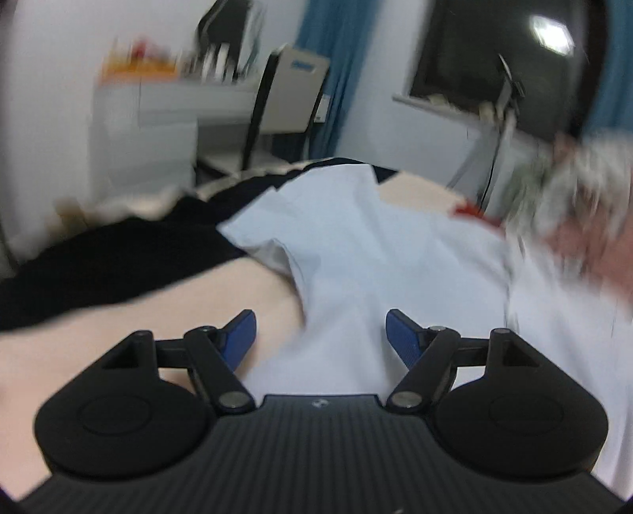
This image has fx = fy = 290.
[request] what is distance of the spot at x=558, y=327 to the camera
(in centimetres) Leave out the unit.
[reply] 20.3
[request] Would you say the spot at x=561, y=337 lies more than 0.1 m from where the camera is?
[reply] yes
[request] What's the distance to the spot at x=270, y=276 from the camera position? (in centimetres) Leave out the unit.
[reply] 20.4
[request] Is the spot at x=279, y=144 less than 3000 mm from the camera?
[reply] yes
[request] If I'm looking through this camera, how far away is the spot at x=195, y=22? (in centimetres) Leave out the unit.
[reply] 99.2
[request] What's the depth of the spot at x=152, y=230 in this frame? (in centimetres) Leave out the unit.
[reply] 19.7
